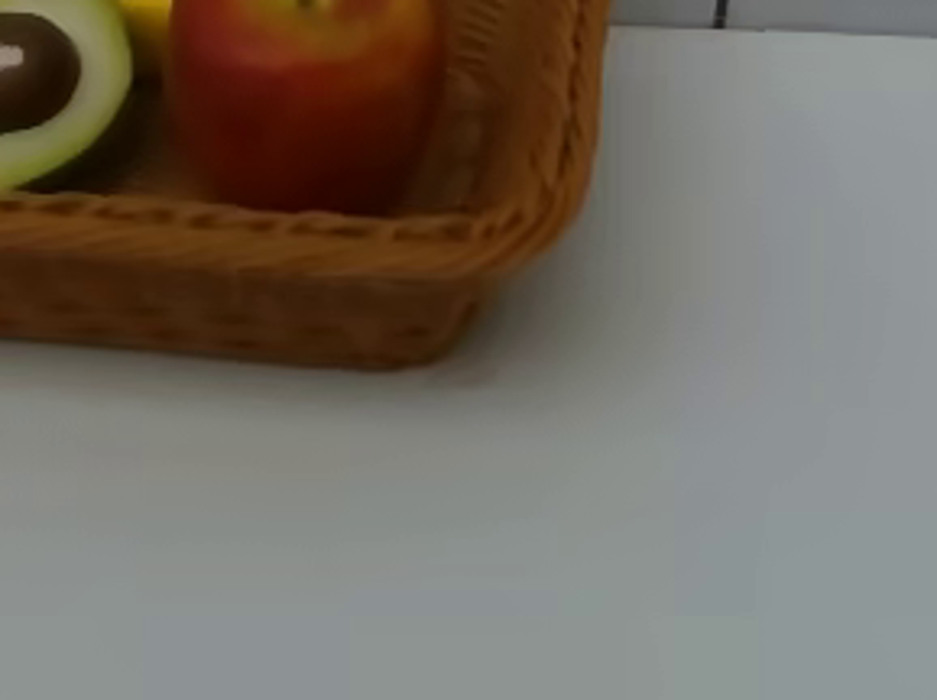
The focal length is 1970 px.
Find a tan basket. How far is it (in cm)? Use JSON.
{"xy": [40, 290], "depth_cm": 54.1}
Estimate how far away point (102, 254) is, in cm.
50.5
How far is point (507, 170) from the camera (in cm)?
57.5
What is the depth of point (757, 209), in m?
0.617
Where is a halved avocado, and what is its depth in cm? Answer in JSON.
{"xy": [1, 79], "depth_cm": 56.5}
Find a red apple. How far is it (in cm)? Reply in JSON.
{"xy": [303, 59], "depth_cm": 53.4}
